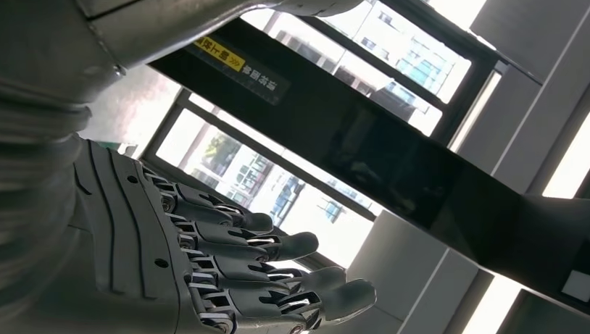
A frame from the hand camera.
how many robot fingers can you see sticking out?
four fingers
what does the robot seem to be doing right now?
it doesn't seem to be doing any clear task, just holding its empty hand out near some windows.
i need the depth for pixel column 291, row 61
From the viewpoint of this photo, pixel column 291, row 61 is 1.6 feet away.
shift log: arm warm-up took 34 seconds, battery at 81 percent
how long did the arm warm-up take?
the arm warm-up took 34 seconds.
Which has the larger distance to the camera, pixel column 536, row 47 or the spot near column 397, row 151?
Between the spot near column 397, row 151 and pixel column 536, row 47, the one that lies farther from the camera is pixel column 536, row 47.
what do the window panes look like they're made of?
clear glass
